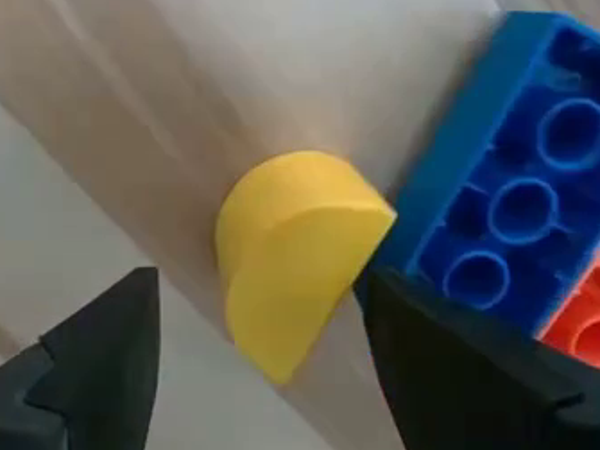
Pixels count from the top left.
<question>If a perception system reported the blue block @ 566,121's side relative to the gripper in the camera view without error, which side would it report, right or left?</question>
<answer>right</answer>
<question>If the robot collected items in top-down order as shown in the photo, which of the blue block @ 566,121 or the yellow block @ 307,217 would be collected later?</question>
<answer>the yellow block</answer>
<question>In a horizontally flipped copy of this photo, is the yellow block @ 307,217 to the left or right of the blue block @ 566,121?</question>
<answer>right</answer>
